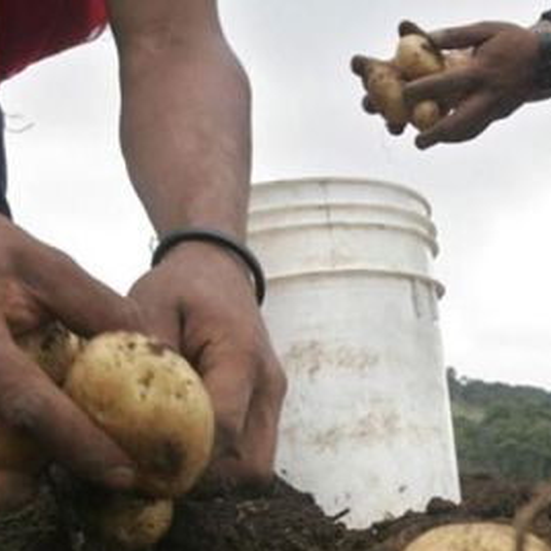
The distance between the camera and the black wristband at [216, 241] comes out to 1.2 metres.
From the camera's viewpoint, the closer of the white plastic bucket and the spot at [122, 391] is the spot at [122, 391].
Seen from the camera, the spot at [140, 107] lies at a depth of 1.4 metres.
